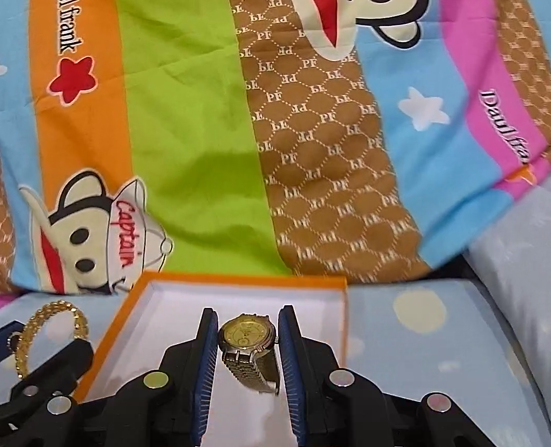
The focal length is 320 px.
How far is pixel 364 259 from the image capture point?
0.305m

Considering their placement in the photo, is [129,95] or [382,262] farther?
[129,95]

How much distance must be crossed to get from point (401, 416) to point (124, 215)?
14.57 inches

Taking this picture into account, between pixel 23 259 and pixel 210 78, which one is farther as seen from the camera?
pixel 23 259

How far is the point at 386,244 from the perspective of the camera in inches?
11.72

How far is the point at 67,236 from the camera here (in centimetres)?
33.5

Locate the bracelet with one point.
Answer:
[33, 327]

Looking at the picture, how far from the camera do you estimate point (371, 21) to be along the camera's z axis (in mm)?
335

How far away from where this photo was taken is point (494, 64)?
13.78 inches

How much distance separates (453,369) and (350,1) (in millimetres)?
416

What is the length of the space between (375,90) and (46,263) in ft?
1.574

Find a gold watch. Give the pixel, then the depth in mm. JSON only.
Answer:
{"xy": [247, 339], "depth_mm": 116}

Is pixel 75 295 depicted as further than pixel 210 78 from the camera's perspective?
Yes

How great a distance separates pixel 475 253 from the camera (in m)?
0.276

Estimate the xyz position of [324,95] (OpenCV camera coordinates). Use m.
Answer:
(0.056, -0.144, 0.342)

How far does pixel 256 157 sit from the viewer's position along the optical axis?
0.339m

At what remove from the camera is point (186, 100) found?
33.7 centimetres

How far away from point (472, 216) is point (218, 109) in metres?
0.294

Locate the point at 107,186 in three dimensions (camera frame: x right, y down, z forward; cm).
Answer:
(-20.1, -4.7, 35.2)
